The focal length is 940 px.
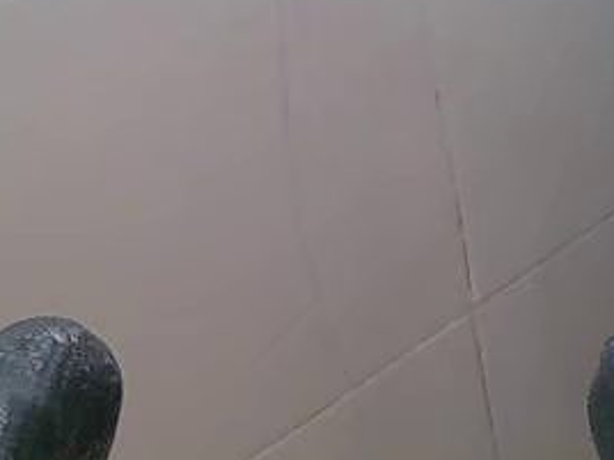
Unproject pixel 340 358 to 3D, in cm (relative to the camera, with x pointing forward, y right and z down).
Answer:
(43.1, 1.5, 5.9)

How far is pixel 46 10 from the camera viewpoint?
0.27 meters

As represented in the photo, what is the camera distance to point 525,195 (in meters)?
0.44

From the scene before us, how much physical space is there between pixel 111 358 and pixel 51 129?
0.20m

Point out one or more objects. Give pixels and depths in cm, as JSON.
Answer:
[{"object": "wall tiles", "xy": [129, 99], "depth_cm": 29.9}]

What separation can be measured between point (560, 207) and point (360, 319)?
11.9 cm

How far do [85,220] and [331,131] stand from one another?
9.8cm

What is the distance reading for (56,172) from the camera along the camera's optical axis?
29.8cm

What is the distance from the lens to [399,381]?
0.47m

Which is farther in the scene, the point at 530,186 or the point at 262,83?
the point at 530,186

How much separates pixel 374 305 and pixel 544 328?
13.7 centimetres

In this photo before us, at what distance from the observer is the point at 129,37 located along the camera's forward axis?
287 mm

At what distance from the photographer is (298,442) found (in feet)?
1.47

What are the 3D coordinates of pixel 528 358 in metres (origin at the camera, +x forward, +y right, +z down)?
(0.524, 0.123, 0.072)

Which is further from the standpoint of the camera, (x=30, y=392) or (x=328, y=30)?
(x=328, y=30)

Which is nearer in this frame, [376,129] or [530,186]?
[376,129]

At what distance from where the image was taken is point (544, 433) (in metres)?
0.58

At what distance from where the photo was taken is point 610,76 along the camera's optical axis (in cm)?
42.9
